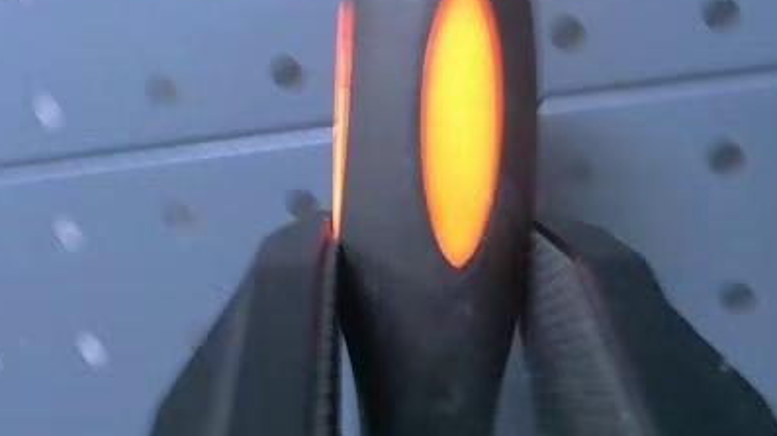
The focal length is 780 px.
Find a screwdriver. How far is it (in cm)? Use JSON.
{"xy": [435, 75], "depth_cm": 8.5}
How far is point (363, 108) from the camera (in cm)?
8.9
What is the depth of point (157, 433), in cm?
6.7
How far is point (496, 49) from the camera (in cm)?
8.6
